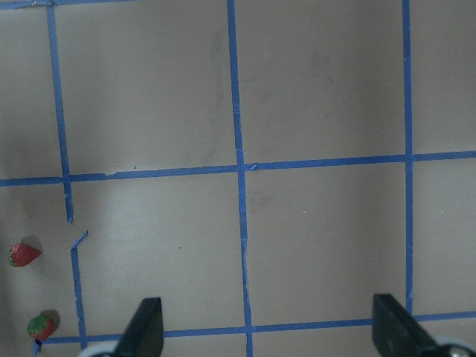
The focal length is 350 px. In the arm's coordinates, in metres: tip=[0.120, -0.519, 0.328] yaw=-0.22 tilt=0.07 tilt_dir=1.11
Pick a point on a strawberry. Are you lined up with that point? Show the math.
Strawberry: at (22, 254)
Where the gripper would land: (246, 212)
Error right in the image: about -0.307 m
Error up in the image: about -0.049 m
Image right, in the arm's axes = (cos(yaw), sin(yaw)) = (cos(-0.22), sin(-0.22)) = (0.976, -0.218)
Image up, in the arm's axes = (-sin(yaw), cos(yaw)) = (0.218, 0.976)
Move = error right * image right + error up * image up = -0.307 * (0.976, -0.218) + (-0.049) * (0.218, 0.976) = (-0.310, 0.019) m
Goal = tip + move = (0.120, -0.519) + (-0.310, 0.019) = (-0.190, -0.500) m
Distance to move = sqrt((-0.310)^2 + 0.019^2) = 0.311 m
Lined up (within 0.02 m)? 0.311 >= 0.02, so no
